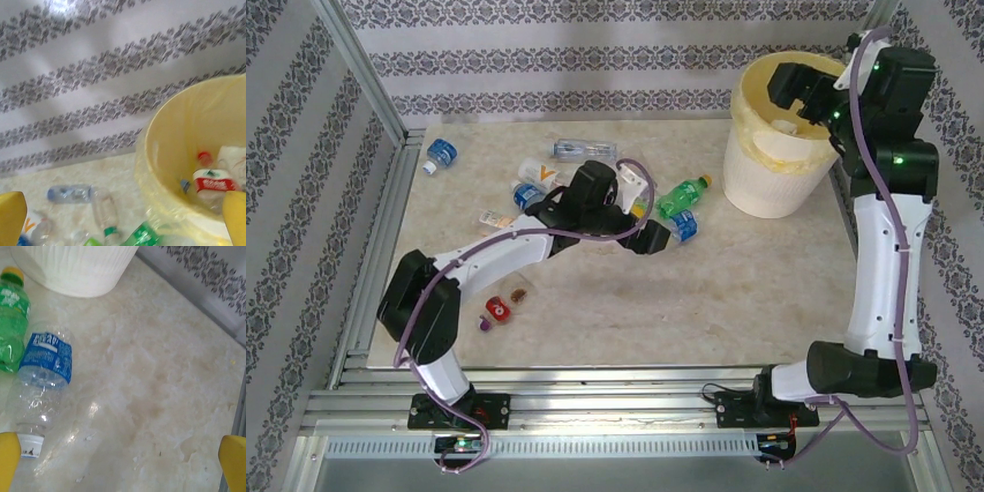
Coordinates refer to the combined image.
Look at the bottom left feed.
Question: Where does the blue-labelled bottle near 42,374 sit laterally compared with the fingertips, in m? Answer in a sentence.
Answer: Compared with the fingertips, the blue-labelled bottle near 42,374 sits off to the side by 0.087 m to the left.

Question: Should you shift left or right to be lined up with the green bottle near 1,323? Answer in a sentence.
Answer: The lateral correction needed for the green bottle near 1,323 is to the left.

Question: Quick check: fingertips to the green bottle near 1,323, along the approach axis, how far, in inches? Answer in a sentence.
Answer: Moving straight along its axis, the tool tip reaches the level of the green bottle near 1,323 after 6.5 in.

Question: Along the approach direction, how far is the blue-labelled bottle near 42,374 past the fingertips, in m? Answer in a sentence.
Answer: The approach depth from the fingertips to the blue-labelled bottle near 42,374 is about 0.131 m.

